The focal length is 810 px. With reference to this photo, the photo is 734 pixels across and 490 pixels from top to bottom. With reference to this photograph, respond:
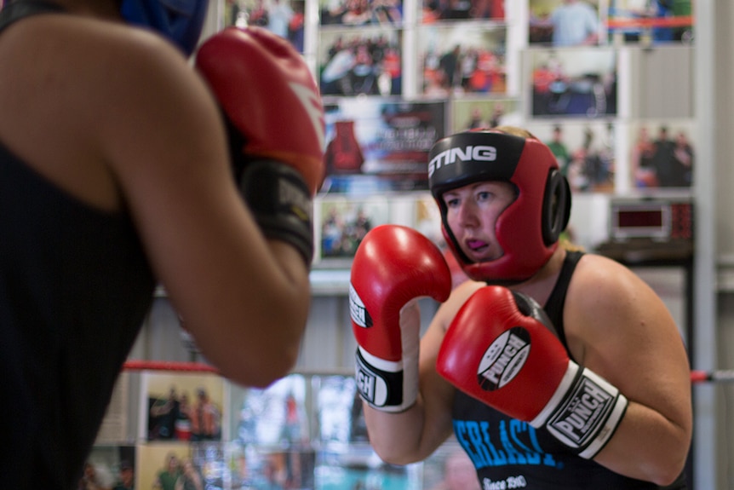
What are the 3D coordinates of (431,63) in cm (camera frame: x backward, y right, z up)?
(-414, 33, 93)

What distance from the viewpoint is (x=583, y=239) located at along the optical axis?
3809 mm

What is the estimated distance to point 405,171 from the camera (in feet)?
13.5

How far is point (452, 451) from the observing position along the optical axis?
3344mm

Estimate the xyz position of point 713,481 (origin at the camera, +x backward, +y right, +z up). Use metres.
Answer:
(-3.62, 1.56, -1.06)

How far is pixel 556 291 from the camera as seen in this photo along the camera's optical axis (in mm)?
1558

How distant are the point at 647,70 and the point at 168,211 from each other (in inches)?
145

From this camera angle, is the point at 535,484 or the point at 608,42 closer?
the point at 535,484

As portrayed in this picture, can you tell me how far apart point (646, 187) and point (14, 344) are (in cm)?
357

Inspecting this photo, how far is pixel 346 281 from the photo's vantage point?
13.2ft

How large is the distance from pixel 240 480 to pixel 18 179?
3300 millimetres

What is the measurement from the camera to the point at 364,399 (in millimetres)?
1589

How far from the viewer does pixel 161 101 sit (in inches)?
25.3

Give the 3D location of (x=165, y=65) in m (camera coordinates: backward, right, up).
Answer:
(-0.65, -0.16, 0.15)

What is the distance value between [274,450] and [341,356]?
2.02ft

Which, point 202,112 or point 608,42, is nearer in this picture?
point 202,112

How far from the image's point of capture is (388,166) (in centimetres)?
414

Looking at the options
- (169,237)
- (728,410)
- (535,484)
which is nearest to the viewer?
(169,237)

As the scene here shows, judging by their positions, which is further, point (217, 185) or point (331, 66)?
point (331, 66)

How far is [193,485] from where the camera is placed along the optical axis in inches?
149

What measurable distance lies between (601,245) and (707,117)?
808 millimetres

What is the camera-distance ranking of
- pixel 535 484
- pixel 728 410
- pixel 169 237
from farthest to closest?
pixel 728 410
pixel 535 484
pixel 169 237

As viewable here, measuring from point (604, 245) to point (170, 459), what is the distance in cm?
226
